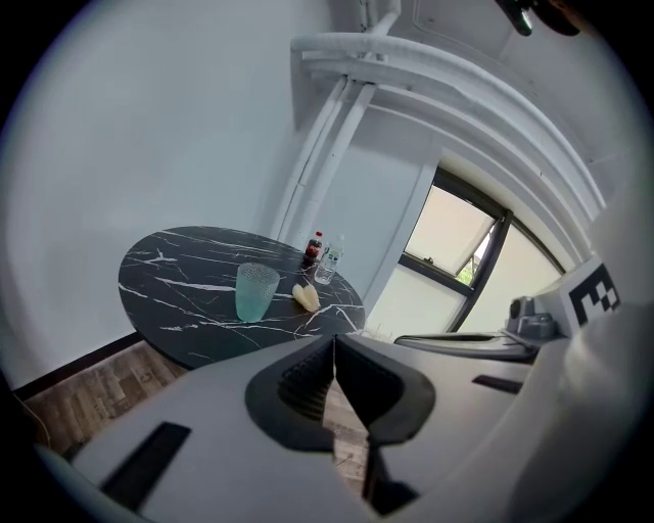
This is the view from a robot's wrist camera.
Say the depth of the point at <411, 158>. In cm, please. Close to 88.8 cm.
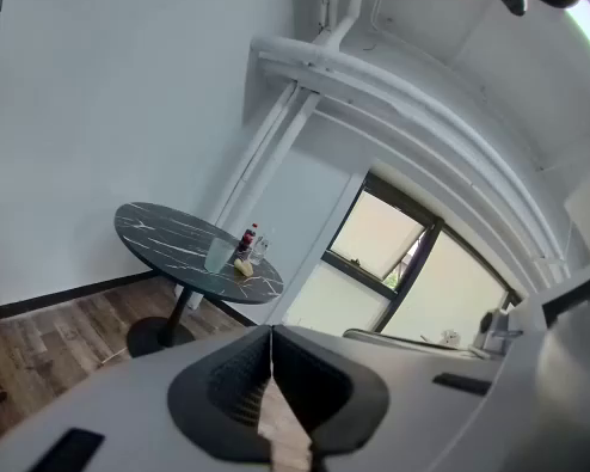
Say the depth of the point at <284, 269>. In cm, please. Close to 141.5 cm.
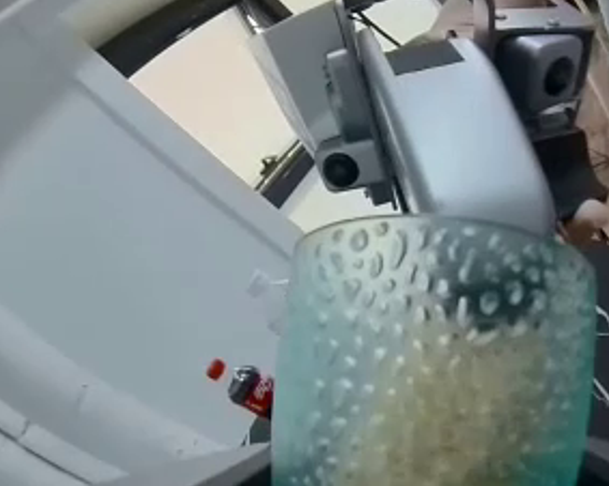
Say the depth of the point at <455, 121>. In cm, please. Close to 6.2 cm.
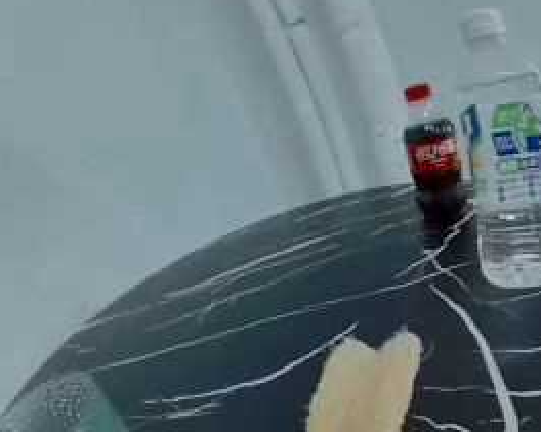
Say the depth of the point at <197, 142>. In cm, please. Close to 89.1 cm.
